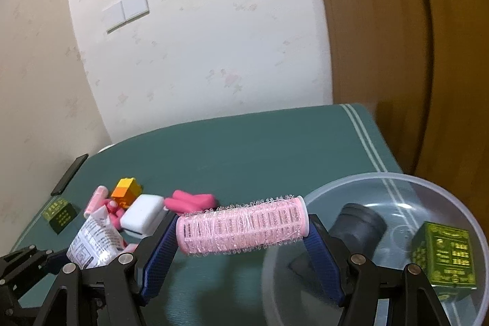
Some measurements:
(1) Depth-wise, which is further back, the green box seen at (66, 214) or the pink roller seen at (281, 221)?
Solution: The green box.
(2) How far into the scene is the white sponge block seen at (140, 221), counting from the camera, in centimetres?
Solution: 23.1 centimetres.
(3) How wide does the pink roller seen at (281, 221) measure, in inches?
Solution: 0.9 inches.
